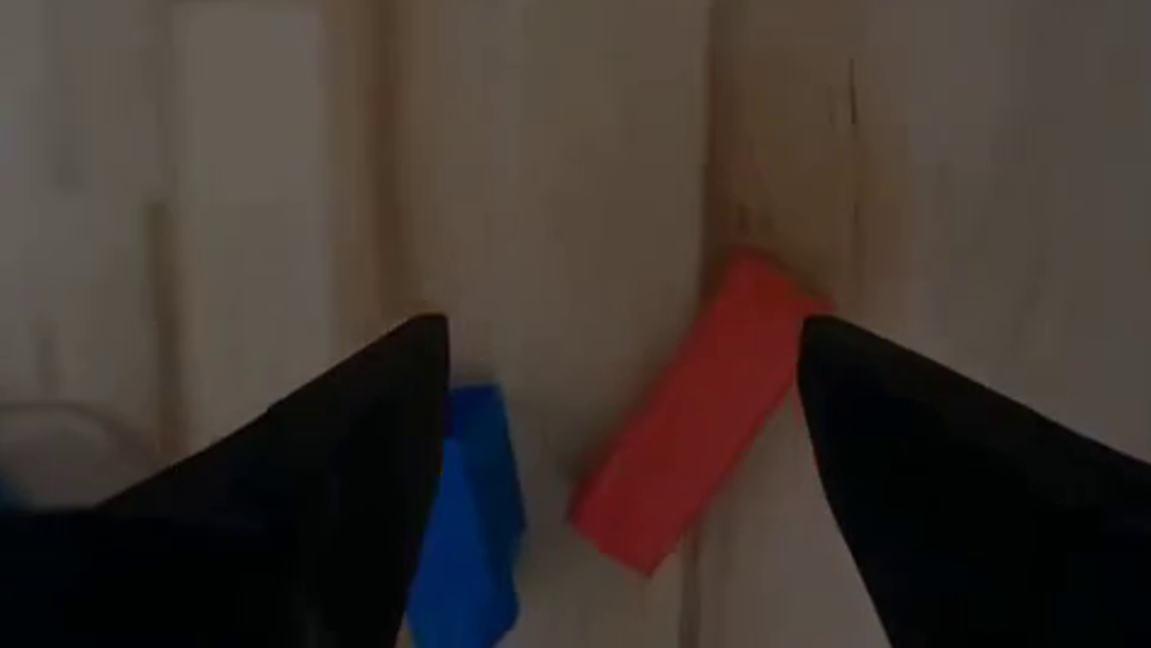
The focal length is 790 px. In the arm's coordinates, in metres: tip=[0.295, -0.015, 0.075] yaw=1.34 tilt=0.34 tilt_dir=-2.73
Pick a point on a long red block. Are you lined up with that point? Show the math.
Long red block: pixel (723, 383)
Spot straight below the gripper: (677, 274)
Error right in the picture ≈ 0.011 m
Error up in the picture ≈ -0.022 m
Picture right, in the arm's axes = (cos(yaw), sin(yaw)) = (cos(1.34), sin(1.34)) = (0.229, 0.973)
Picture up, in the arm's axes = (-sin(yaw), cos(yaw)) = (-0.973, 0.229)
Move = error right · picture right + error up · picture up = 0.011 · (0.229, 0.973) + (-0.022) · (-0.973, 0.229) = (0.024, 0.006) m
Goal = tip + move = (0.295, -0.015) + (0.024, 0.006) = (0.319, -0.009) m
Length of the move = √(0.024² + 0.006²) = 0.025 m
Lined up (within 0.02 m)? 0.025 ≥ 0.02, so no
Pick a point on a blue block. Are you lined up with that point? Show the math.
Blue block: pixel (465, 585)
Spot straight below the gripper: (677, 274)
Error right in the picture ≈ -0.045 m
Error up in the picture ≈ -0.067 m
Picture right, in the arm's axes = (cos(yaw), sin(yaw)) = (cos(1.34), sin(1.34)) = (0.229, 0.973)
Picture up, in the arm's axes = (-sin(yaw), cos(yaw)) = (-0.973, 0.229)
Move = error right · picture right + error up · picture up = -0.045 · (0.229, 0.973) + (-0.067) · (-0.973, 0.229) = (0.055, -0.059) m
Goal = tip + move = (0.295, -0.015) + (0.055, -0.059) = (0.350, -0.074) m
Length of the move = √(0.055² + (-0.059)²) = 0.081 m
Lined up (within 0.02 m)? 0.081 ≥ 0.02, so no
